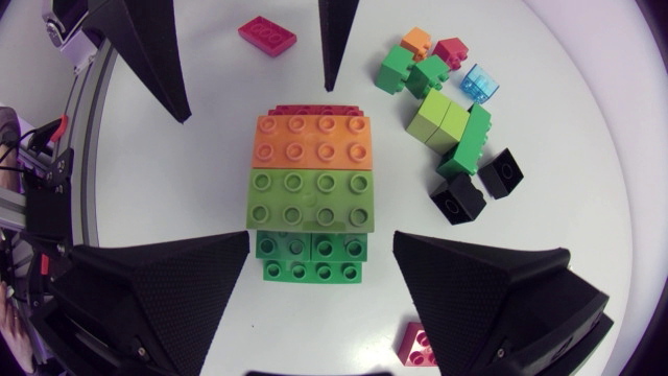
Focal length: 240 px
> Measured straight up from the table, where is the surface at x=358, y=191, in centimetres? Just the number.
6.1
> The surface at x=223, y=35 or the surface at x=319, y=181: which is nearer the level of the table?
surface at x=223, y=35
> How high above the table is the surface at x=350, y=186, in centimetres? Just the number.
6.0
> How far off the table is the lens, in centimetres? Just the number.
17.1
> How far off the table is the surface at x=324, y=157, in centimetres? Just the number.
6.1
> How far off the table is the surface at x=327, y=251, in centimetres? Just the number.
3.6
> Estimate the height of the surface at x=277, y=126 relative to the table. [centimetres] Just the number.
5.8
